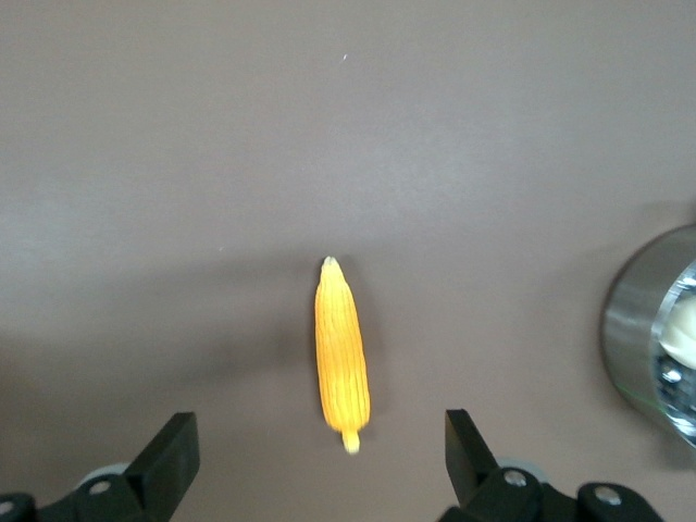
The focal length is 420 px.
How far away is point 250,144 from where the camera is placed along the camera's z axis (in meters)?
0.431

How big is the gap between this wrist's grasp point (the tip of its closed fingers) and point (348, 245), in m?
0.291

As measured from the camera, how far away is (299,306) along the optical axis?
452 mm

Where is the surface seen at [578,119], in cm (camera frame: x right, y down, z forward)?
(23.4, -14.8, 43.0)

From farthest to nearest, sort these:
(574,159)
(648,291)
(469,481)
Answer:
(574,159) > (648,291) > (469,481)

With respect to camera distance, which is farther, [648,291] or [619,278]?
[619,278]

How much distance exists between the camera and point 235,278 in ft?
1.467

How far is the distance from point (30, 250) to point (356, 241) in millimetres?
344

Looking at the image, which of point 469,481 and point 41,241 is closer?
point 469,481

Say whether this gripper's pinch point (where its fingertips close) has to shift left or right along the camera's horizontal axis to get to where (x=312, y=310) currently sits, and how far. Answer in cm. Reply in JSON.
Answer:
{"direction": "left", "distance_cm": 3.0}

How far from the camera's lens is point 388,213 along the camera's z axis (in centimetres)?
44.0

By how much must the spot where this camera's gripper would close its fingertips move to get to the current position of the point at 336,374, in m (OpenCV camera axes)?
(-0.003, 0.049, 0.246)

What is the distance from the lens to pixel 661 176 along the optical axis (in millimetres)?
438

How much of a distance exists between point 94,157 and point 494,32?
42.7 centimetres

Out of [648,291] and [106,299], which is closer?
[648,291]

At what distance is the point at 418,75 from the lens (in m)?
0.424

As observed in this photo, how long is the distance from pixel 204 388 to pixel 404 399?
0.220m

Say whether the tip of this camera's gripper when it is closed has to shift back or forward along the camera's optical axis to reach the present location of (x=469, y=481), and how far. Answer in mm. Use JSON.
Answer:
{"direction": "back", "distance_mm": 44}

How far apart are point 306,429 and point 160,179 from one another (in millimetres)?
311

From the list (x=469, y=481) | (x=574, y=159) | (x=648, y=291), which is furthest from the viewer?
(x=574, y=159)

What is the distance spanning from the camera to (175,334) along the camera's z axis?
453 mm

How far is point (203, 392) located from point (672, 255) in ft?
1.655

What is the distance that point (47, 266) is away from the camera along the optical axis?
443 mm

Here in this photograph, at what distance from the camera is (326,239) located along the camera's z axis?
44.3cm

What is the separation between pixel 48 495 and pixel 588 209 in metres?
0.674

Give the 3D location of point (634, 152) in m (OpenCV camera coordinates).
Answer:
(0.296, -0.115, 0.435)

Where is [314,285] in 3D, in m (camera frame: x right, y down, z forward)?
(-0.038, 0.024, 0.449)
